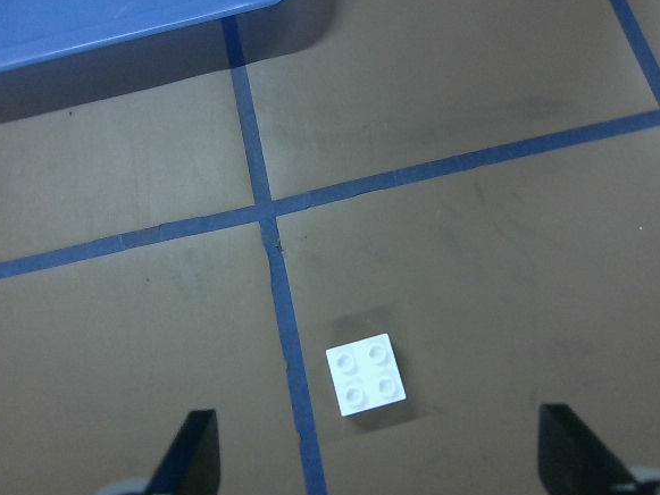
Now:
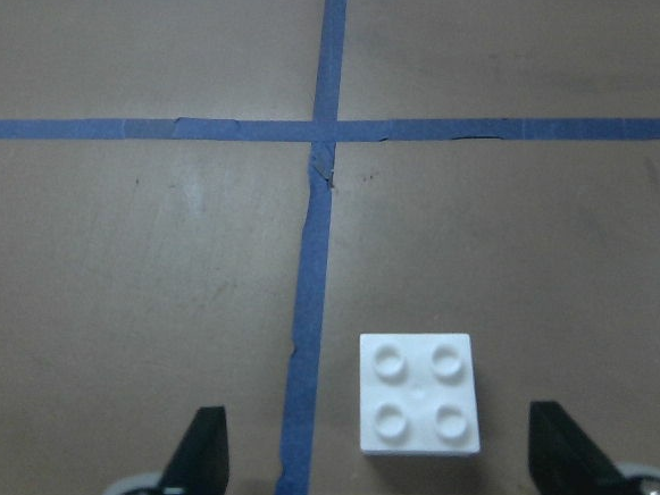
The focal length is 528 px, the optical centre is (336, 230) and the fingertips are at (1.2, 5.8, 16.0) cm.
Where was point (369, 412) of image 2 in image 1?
[342, 395]
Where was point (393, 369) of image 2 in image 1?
[349, 367]
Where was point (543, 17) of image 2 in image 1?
[391, 87]
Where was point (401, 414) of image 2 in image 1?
[359, 391]
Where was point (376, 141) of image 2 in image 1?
[303, 209]
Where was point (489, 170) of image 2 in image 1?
[379, 214]
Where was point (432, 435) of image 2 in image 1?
[378, 397]
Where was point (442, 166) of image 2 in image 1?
[349, 217]
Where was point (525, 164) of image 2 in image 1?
[401, 203]
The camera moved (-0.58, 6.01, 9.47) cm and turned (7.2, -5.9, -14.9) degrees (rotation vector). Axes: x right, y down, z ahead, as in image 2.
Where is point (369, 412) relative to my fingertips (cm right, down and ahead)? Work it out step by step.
In image 1: (342, 395)
Lens distortion: small
Corrected for the turn = (342, 395) rotated by (-7.2, 5.9, 14.9) degrees = (344, 474)
Disparity in y = 474 − 412 = 62 px
Pixels from centre = 474 − 230 = 244 px
Depth = (focal length × move down − pixels from centre × move ahead) ÷ disparity = (528 × 6.01 − 244 × 9.47) ÷ 62 = (3173.28 − 2310.68) ÷ 62 = 862.6 ÷ 62 = 13.9 cm
Right of the camera = (x − centre x) × depth ÷ focal length = (369 − 336) × 13.9 ÷ 528 = 0.9 cm
Down from the camera = (y − centre y) × depth ÷ focal length = (412 − 230) × 13.9 ÷ 528 = 4.8 cm
From the fingertips = (right, down, depth) − fingertips = (0.9, 4.8, 13.9) − (1.2, 5.8, 16.0) = (-0.3, -1.0, -2.1) cm
If I closed now, would that point be between the fingertips? maybe
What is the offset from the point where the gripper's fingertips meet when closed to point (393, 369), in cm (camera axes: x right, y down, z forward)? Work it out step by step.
In image 1: (349, 367)
Lens distortion: small
Corrected for the turn = (349, 367) rotated by (-7.2, 5.9, 14.9) degrees = (359, 447)
Disparity in y = 447 − 369 = 78 px
Pixels from centre = 447 − 230 = 217 px
Depth = (focal length × move down − pixels from centre × move ahead) ÷ disparity = (528 × 6.01 − 217 × 9.47) ÷ 78 = (3173.28 − 2054.99) ÷ 78 = 1118.29 ÷ 78 = 14.3 cm
Right of the camera = (x − centre x) × depth ÷ focal length = (393 − 336) × 14.3 ÷ 528 = 1.5 cm
Down from the camera = (y − centre y) × depth ÷ focal length = (369 − 230) × 14.3 ÷ 528 = 3.8 cm
From the fingertips = (right, down, depth) − fingertips = (1.5, 3.8, 14.3) − (1.2, 5.8, 16.0) = (0.3, -2.0, -1.7) cm
If I closed now, would that point be between the fingertips? no
